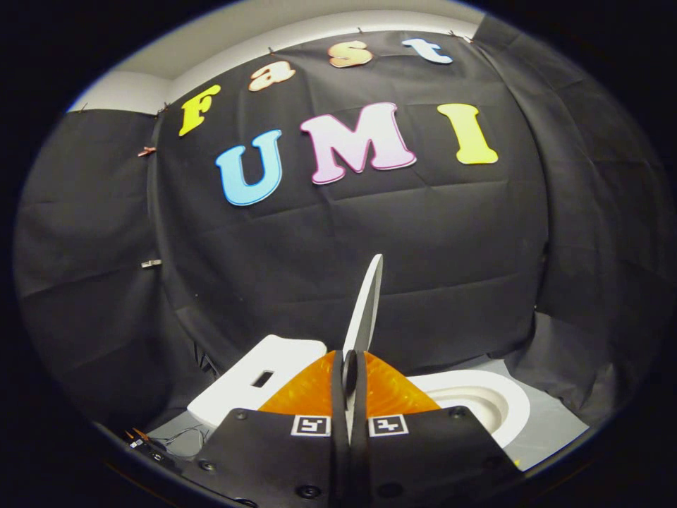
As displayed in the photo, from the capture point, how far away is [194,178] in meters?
0.86

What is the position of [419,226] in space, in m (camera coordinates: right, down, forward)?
(0.249, -0.101, 0.683)

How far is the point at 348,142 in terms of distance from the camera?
0.70 metres

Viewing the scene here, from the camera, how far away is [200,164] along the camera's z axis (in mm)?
847

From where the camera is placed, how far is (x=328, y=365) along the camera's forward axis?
11.7cm

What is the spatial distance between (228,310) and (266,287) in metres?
0.25

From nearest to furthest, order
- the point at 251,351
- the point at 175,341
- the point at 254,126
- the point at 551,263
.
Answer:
the point at 251,351 < the point at 551,263 < the point at 254,126 < the point at 175,341

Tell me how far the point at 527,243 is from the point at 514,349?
0.59m

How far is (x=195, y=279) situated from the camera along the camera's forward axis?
0.92 m

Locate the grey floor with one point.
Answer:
(553, 427)

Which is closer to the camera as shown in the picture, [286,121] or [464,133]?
[464,133]

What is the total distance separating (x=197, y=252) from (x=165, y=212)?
1.099ft

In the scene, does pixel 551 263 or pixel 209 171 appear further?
pixel 209 171

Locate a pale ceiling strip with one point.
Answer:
(289,34)

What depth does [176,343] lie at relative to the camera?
0.88 m

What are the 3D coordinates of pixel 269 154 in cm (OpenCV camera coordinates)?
(-26.2, -42.7, 77.1)

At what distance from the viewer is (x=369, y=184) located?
0.70m

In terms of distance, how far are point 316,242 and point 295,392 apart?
2.288 ft

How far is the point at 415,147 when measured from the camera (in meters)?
0.66
